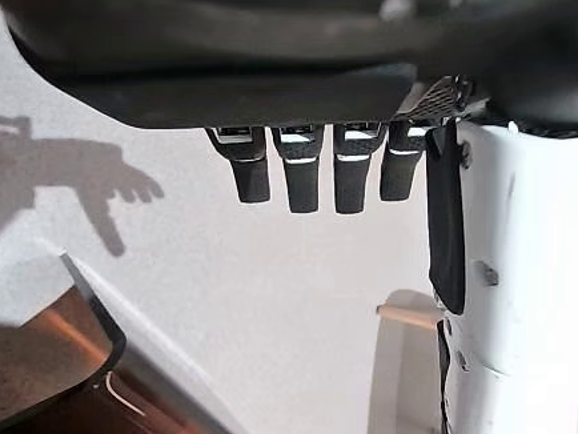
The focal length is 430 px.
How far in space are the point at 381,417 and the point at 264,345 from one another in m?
0.453

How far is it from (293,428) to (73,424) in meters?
0.652

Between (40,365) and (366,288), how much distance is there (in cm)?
66.9

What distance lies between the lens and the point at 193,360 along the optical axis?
0.718 m

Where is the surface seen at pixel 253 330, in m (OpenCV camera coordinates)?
(-0.065, 0.213, 0.797)

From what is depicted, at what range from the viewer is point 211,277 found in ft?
2.431

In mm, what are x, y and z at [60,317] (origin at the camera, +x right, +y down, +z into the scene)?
(-302, 135, 593)

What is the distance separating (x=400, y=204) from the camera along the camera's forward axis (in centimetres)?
109.7

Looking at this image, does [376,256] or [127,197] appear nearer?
[127,197]

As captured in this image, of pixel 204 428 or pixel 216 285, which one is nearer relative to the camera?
pixel 204 428

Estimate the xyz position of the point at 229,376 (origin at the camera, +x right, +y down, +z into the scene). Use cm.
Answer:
(-10.5, 28.4, 76.3)

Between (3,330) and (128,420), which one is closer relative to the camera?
(128,420)

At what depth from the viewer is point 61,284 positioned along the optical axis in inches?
23.46

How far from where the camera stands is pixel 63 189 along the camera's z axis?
23.56 inches

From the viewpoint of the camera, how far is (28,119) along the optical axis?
57.6 cm

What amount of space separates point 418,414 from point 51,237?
3.382 feet

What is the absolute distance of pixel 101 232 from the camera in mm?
629

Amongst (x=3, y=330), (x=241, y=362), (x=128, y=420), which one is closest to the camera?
(x=128, y=420)

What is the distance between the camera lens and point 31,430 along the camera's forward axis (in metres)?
0.291

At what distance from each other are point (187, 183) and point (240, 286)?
0.677 feet

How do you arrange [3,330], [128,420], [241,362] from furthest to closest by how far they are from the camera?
1. [241,362]
2. [3,330]
3. [128,420]

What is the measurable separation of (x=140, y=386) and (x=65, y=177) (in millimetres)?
380

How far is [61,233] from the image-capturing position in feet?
1.958
